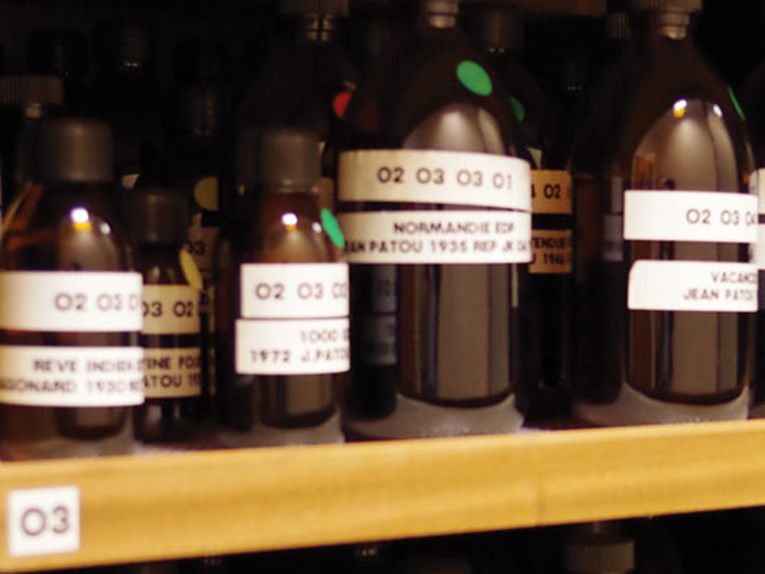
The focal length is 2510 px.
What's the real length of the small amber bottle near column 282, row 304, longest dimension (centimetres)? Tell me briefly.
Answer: Roughly 11.8cm.
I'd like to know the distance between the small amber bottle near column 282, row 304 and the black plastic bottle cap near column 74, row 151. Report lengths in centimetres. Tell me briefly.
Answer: About 9.4cm.
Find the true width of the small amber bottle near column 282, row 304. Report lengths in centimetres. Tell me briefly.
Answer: Something like 5.0cm.
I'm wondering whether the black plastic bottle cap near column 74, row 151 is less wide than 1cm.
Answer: No.
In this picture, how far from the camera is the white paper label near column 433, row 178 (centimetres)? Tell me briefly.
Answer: Roughly 96.7cm from the viewpoint.
